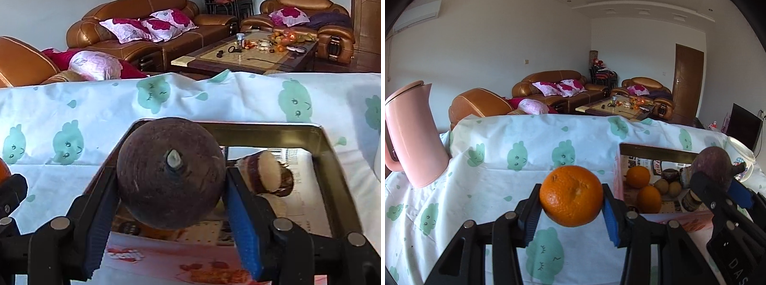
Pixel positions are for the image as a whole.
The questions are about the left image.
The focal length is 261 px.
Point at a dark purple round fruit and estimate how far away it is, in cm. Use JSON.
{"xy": [172, 179], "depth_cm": 9.8}
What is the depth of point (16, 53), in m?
1.147
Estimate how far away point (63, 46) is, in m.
2.594
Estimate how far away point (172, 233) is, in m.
0.196
